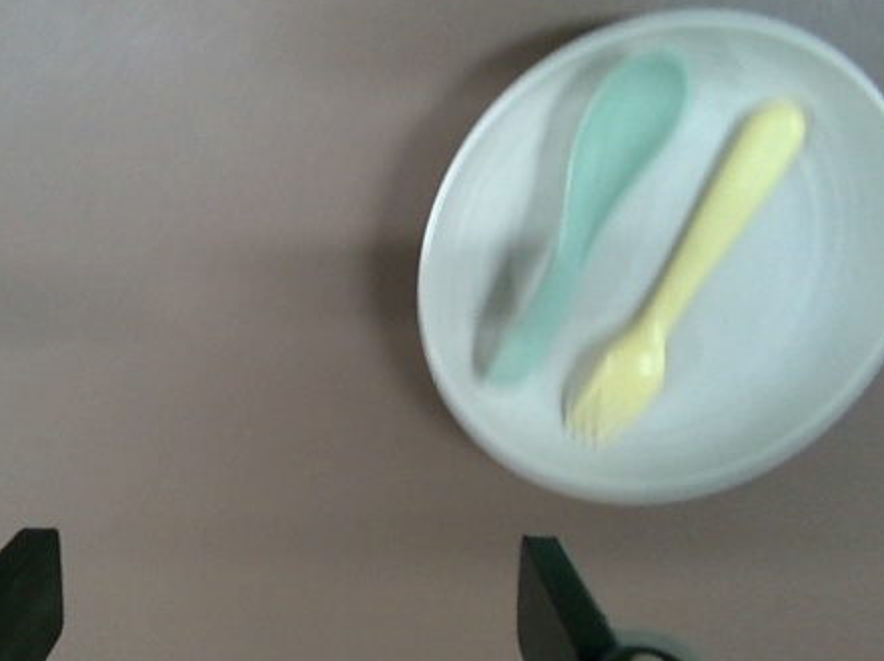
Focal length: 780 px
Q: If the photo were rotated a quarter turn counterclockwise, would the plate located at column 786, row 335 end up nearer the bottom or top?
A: top
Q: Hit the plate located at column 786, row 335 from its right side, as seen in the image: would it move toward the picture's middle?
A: yes
